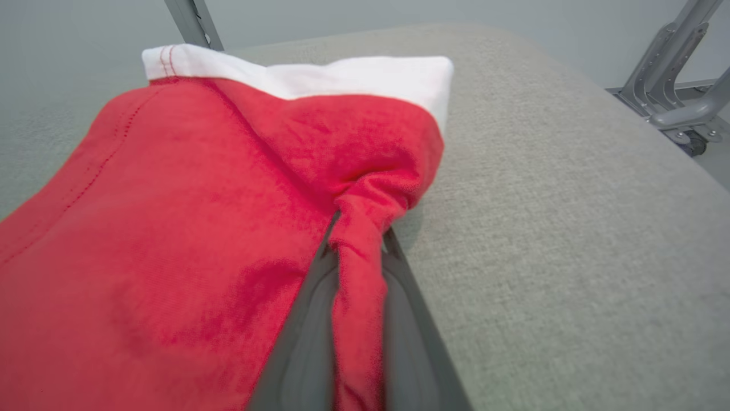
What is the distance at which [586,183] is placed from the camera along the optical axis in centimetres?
13.7

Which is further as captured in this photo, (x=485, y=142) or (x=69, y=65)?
(x=69, y=65)

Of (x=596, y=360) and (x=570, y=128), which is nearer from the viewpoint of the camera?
(x=596, y=360)

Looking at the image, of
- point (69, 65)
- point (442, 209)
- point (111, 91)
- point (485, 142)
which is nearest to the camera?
point (442, 209)

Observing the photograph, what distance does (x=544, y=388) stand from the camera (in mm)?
85

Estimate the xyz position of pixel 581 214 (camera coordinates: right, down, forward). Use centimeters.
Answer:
(10.2, 0.6, 12.6)

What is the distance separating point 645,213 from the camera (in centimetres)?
12.6

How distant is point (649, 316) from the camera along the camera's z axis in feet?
0.319

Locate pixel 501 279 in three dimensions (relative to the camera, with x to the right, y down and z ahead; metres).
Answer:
(0.055, 0.031, 0.108)

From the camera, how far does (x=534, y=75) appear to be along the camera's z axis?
0.205 metres

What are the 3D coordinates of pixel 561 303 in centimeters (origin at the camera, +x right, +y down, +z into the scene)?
(7.5, 3.8, 10.1)

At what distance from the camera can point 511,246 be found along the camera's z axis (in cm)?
11.7

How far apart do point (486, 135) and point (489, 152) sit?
15 mm

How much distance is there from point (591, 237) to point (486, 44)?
0.645 ft

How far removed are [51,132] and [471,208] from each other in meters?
0.267

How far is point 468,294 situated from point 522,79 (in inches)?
6.95

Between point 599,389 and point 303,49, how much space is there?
28.0 cm

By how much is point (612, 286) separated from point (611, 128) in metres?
0.114

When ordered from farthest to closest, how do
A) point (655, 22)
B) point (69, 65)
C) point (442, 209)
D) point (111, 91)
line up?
point (655, 22)
point (69, 65)
point (111, 91)
point (442, 209)

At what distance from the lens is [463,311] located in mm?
101

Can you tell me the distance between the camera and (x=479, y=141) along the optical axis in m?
0.156

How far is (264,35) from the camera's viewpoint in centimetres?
51.5

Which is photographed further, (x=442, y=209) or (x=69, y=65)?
(x=69, y=65)
